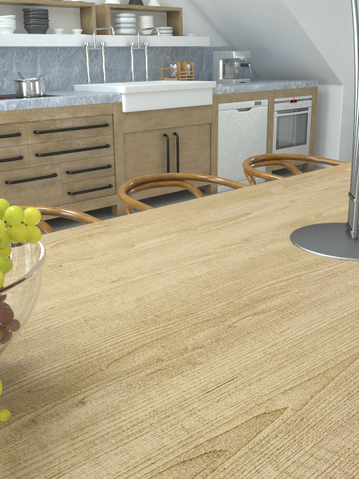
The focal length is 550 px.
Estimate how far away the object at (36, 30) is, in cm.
457.0
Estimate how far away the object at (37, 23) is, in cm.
456.3
